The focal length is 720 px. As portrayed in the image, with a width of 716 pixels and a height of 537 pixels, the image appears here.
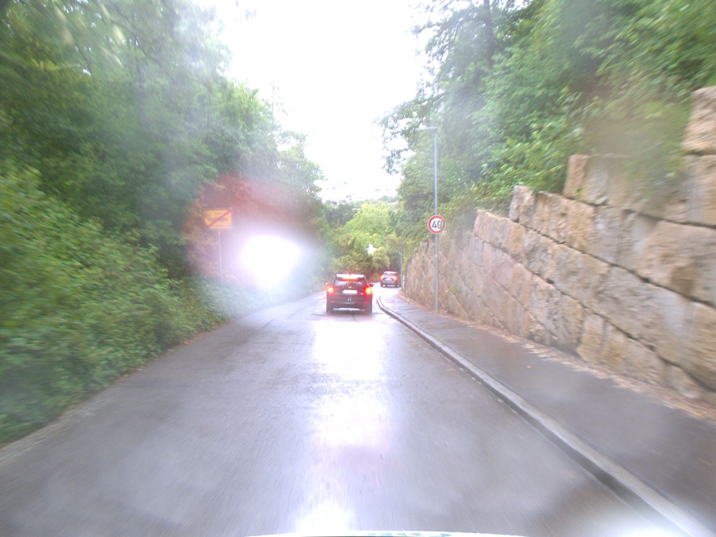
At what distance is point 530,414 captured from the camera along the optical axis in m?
7.60

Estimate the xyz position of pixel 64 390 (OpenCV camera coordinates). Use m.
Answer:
(-3.12, 1.23, 7.68)

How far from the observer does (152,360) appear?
1157 centimetres

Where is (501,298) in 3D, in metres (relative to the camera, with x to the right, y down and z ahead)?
(3.28, 0.65, 16.52)

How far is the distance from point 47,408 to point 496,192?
46.5ft

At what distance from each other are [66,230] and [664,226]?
9583 mm

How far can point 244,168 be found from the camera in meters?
25.6

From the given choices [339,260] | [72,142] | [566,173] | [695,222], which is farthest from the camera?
[339,260]

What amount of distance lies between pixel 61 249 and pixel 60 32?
704 cm

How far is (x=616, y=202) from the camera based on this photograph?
9.84 m

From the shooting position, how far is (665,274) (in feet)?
27.0

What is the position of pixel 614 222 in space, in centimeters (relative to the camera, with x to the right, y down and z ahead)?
(349, -60, 984)

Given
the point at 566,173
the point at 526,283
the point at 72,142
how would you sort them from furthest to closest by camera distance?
1. the point at 72,142
2. the point at 526,283
3. the point at 566,173

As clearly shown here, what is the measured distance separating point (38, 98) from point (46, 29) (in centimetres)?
1404

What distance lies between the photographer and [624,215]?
9510mm

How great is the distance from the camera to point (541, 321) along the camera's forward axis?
1301 cm

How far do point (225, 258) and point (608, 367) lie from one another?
70.1 ft

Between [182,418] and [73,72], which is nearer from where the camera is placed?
[73,72]

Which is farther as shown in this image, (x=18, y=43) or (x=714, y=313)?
(x=714, y=313)

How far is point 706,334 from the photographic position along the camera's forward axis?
724 cm

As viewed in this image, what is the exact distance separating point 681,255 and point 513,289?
7.42 m

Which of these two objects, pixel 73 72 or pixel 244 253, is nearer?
pixel 73 72

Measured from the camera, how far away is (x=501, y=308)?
1636 centimetres
